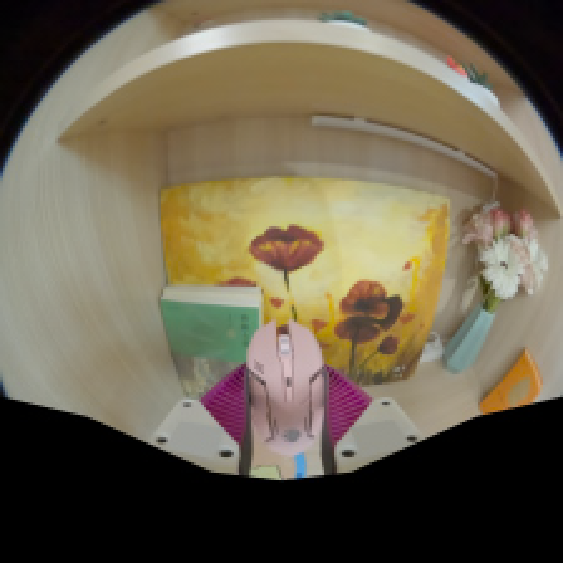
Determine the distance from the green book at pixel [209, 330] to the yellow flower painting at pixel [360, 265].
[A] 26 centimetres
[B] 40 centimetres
[A] 26 centimetres
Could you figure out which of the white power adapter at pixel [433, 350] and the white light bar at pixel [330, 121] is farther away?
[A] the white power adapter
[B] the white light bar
[A] the white power adapter
